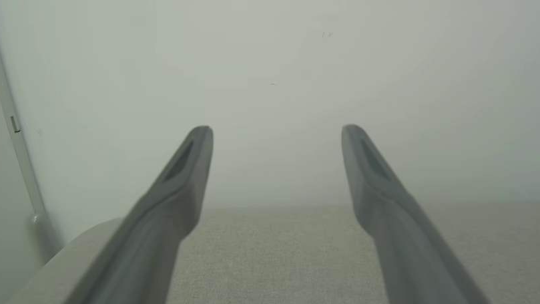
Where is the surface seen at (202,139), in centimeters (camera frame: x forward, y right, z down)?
(9.9, -2.0, -0.4)

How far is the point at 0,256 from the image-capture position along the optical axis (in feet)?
2.252

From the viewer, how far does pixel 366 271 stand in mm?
368

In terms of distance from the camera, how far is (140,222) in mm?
74

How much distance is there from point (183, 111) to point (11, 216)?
0.420 metres

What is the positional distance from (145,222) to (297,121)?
593mm

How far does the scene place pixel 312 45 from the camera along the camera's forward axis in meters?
0.598

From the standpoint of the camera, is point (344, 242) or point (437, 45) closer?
point (344, 242)

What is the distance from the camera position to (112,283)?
0.063 meters

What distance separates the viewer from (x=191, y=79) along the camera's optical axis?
644 mm

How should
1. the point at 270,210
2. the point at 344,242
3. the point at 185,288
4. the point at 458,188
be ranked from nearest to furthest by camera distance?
the point at 185,288, the point at 344,242, the point at 270,210, the point at 458,188

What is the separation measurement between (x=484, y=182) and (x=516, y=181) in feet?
0.226

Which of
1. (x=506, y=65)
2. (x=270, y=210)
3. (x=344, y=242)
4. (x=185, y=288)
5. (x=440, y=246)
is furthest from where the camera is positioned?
(x=506, y=65)

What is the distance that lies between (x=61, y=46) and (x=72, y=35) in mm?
34

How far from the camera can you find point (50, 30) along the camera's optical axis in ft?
2.071

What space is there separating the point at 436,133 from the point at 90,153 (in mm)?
730

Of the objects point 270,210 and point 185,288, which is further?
point 270,210

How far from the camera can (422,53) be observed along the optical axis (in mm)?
584

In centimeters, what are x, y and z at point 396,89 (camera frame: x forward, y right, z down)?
(61.4, 24.7, -12.1)

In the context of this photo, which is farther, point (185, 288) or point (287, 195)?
point (287, 195)

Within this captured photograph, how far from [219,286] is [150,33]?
1.572ft

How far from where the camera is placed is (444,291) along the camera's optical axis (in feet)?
0.189

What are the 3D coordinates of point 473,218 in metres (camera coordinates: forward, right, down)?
(0.444, 0.280, 0.091)
